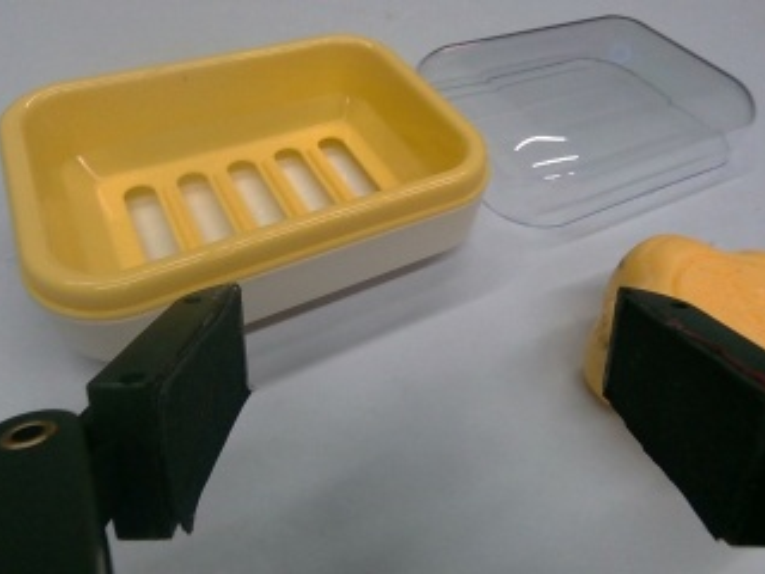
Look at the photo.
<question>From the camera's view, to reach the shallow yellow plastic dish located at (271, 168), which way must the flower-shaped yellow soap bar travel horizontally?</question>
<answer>left</answer>
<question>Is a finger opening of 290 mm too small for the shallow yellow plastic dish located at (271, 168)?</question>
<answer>nope</answer>
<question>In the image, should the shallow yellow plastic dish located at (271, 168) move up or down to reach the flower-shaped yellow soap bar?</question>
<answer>down</answer>
